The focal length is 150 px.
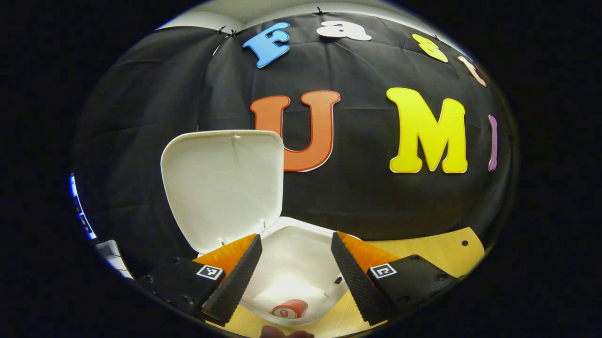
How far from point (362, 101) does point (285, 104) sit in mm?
241

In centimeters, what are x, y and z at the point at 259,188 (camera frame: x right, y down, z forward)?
(-6.2, 2.5, 22.4)

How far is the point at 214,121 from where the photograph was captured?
0.48m

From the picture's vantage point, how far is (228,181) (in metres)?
0.17

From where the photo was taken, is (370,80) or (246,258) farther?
(370,80)

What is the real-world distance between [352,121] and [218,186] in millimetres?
394

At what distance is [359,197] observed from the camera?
441mm

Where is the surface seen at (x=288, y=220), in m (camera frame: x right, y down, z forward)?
(-0.023, 0.101, 0.272)

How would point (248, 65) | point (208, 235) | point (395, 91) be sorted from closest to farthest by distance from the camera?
1. point (208, 235)
2. point (395, 91)
3. point (248, 65)

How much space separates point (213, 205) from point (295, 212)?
0.38m

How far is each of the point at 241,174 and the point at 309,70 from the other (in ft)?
1.52

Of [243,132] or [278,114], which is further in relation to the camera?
[278,114]

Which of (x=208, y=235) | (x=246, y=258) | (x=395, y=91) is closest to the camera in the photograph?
(x=246, y=258)

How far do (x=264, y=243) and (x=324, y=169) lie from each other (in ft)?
0.99

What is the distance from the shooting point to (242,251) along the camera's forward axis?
10.0 centimetres

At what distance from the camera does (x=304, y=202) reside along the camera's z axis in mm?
492

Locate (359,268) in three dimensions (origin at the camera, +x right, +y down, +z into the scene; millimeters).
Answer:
(37, 68, 72)

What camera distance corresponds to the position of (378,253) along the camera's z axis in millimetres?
87

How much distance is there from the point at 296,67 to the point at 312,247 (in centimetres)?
60.2

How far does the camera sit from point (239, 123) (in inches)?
18.72

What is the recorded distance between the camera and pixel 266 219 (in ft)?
0.82

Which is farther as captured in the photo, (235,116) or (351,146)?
(235,116)

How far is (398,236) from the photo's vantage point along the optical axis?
45.6 cm
